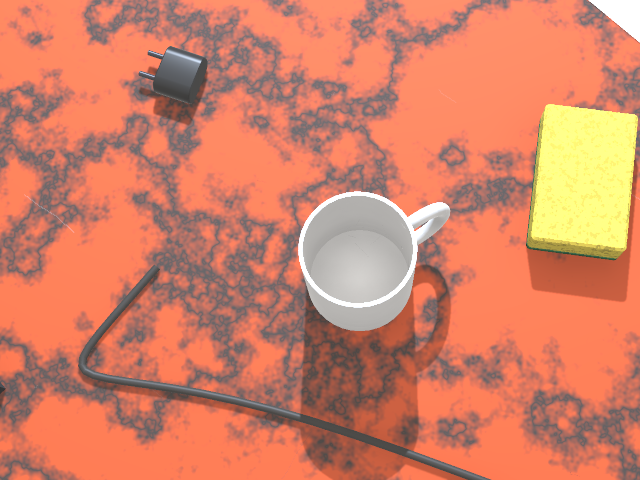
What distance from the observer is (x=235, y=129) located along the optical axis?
911 mm

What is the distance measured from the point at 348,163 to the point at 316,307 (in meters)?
0.121

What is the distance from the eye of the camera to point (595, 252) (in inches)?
33.64

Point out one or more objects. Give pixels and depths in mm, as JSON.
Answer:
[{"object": "mug", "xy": [363, 257], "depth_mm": 876}, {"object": "sponge", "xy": [582, 182], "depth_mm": 852}]

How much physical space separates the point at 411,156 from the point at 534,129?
10.0 centimetres

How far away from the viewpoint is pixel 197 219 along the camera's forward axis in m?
0.894

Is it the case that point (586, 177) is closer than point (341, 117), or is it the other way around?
point (586, 177)

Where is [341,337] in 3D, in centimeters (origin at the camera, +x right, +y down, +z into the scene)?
(1.7, 7.5, 86.7)

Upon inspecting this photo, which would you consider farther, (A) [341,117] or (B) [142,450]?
(A) [341,117]

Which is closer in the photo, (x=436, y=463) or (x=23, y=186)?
(x=436, y=463)

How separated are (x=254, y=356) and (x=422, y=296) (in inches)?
5.41

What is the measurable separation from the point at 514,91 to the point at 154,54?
0.959 ft

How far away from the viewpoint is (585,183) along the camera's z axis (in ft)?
2.794

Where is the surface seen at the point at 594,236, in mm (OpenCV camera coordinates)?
(205, -3, 842)

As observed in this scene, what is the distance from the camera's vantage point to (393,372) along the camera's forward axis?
858 mm

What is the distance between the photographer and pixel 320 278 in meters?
0.874

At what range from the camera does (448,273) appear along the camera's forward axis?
874mm

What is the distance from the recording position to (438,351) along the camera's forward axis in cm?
86.1
